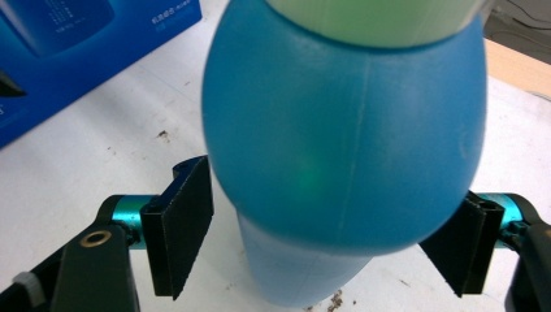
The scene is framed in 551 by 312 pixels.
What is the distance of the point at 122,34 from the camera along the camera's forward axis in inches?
9.64

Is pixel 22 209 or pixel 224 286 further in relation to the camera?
pixel 22 209

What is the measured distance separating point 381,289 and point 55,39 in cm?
28.7

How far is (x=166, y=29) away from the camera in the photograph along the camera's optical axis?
0.279 metres

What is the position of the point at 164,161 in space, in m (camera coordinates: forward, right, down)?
(0.219, -0.085, 0.004)

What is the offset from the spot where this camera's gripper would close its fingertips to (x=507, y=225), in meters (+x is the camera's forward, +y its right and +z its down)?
(-0.035, 0.055, 0.011)

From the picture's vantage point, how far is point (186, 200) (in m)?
0.084

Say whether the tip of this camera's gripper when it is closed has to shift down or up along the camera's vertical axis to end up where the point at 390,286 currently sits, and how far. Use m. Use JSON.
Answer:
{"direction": "down", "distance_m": 0.074}

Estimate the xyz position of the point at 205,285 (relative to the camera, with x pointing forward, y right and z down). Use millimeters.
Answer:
(176, -43, 81)

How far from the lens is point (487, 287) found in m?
0.179

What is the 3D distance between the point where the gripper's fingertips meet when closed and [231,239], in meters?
0.099

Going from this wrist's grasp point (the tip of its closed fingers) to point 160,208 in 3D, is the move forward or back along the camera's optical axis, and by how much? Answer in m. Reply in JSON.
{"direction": "back", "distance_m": 0.040}

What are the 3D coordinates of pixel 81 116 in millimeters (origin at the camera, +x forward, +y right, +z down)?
(239, -165, -34)

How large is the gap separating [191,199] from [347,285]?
134mm

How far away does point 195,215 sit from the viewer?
0.091 metres

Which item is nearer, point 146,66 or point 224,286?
point 224,286

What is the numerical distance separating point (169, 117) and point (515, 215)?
0.758 ft

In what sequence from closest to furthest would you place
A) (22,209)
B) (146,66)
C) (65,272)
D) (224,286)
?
(65,272)
(224,286)
(22,209)
(146,66)

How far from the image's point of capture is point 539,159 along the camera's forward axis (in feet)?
0.746

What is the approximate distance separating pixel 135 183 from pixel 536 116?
0.344 meters

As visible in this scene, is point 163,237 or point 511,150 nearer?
point 163,237

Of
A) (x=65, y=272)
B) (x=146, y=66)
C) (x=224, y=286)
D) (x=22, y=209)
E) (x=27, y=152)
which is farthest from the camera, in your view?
(x=146, y=66)

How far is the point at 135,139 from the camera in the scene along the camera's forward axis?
22.9 cm

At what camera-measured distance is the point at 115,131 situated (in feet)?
0.760

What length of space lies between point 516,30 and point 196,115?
5.123ft

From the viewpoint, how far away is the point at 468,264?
79 mm

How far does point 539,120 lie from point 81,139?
1.288 feet
